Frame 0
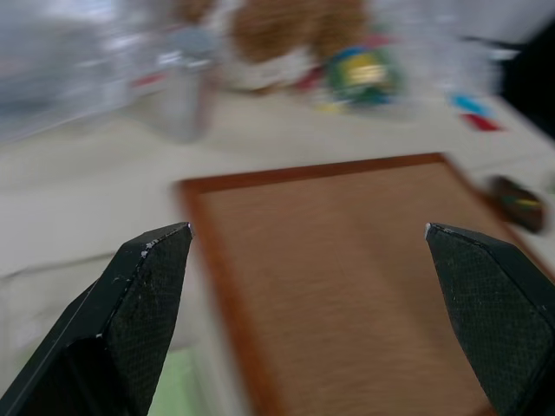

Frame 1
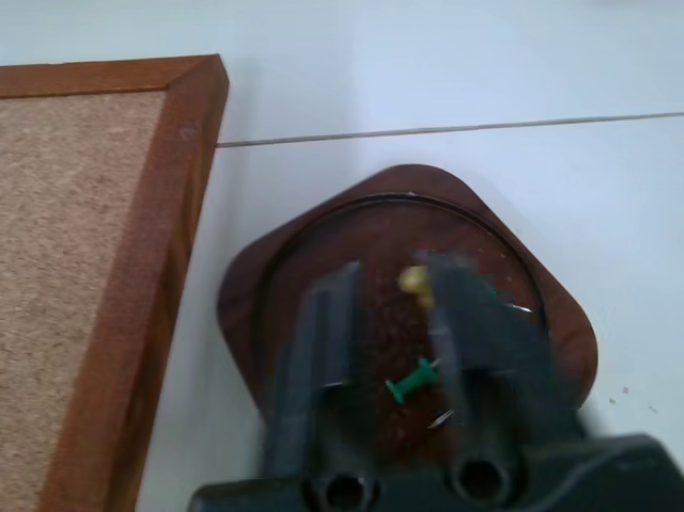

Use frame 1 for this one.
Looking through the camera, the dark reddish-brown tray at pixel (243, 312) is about 5.1 inches away.
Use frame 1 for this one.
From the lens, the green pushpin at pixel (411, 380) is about 4.6 inches away.
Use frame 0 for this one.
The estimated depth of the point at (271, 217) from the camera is 13.7 inches.
